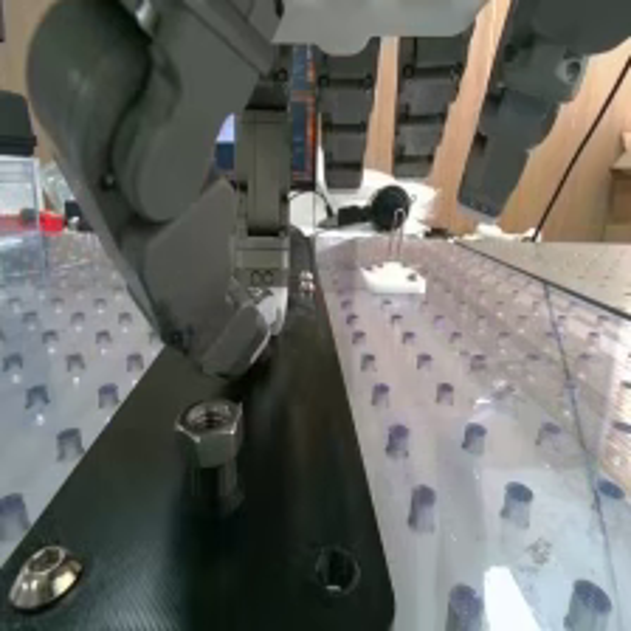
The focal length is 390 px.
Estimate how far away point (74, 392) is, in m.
0.14
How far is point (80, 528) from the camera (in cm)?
7.5
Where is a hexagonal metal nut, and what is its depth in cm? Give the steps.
Position in the image: (212, 432)
Edges: (181, 433), (240, 433)
Span in the image = 240 - 181 = 59 px
Physical span ~ 1.2 cm
Distance = focal length * physical span / span in the image = 390 * 1.2 / 59 = 7.9 cm
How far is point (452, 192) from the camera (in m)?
2.61
